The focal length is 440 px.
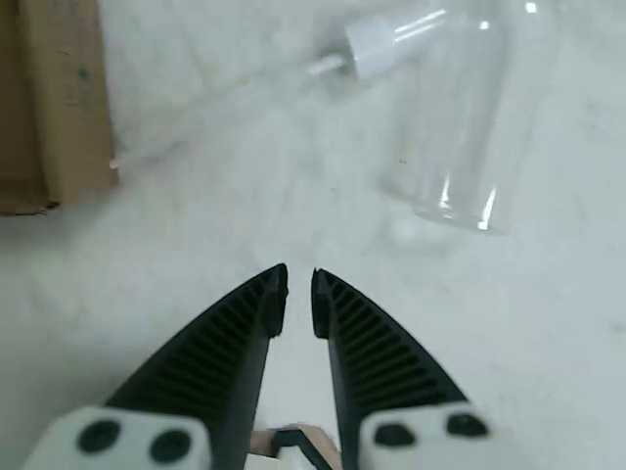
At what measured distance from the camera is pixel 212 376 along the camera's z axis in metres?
0.092

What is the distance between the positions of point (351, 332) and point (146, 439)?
0.171ft

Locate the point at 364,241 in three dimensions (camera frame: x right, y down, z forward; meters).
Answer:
(0.021, 0.003, 0.216)

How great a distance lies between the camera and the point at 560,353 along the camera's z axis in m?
0.230

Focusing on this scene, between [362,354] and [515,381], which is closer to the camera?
[362,354]

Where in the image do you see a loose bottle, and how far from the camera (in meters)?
(460, 109), 0.204 meters

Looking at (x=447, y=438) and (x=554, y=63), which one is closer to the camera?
(x=447, y=438)

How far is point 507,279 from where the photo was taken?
0.221 m

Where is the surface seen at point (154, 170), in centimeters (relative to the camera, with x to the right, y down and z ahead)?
(-7.9, -3.0, 20.7)

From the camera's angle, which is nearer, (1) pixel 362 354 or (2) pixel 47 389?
(1) pixel 362 354

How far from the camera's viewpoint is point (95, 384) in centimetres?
22.9

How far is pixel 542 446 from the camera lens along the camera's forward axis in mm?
241

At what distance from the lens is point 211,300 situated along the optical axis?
0.222 meters

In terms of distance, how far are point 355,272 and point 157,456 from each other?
0.157 m

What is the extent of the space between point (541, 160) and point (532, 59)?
46 mm

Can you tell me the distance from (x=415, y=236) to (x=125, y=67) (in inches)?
6.08

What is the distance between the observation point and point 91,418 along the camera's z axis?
0.242 feet

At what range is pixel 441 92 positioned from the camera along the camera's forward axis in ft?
0.665
